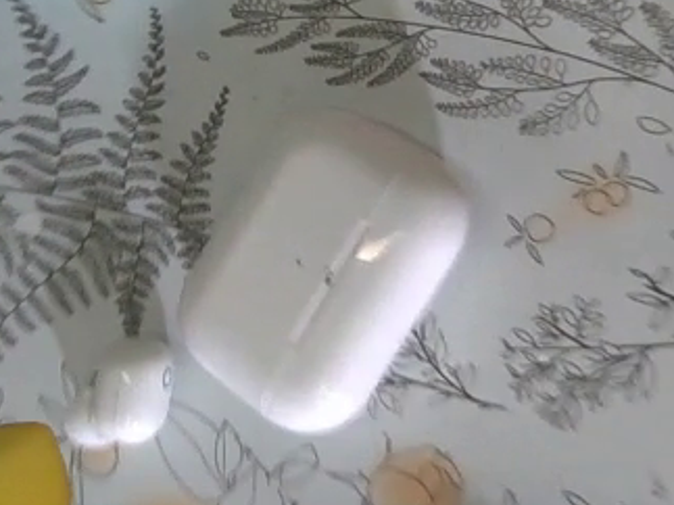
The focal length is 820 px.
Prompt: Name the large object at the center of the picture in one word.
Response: Case

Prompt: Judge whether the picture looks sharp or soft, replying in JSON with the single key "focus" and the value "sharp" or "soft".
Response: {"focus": "soft"}

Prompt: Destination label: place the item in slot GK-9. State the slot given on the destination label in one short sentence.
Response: The item goes in slot GK-9.

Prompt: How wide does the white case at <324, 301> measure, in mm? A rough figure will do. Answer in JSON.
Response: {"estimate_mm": 43}

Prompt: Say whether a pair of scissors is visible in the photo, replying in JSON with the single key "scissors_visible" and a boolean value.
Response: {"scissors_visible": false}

